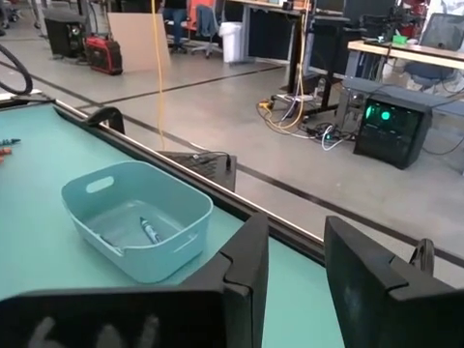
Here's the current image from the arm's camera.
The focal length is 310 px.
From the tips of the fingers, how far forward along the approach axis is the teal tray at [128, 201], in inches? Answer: ~10.5 in
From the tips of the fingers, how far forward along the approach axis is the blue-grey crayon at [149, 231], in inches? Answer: ~8.7 in
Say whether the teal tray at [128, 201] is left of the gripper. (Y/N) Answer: Y
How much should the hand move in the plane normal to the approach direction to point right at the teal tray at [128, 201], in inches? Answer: 7.7 in left; 4.6 in down
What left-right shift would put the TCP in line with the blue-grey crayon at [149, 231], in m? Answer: 0.153 m left
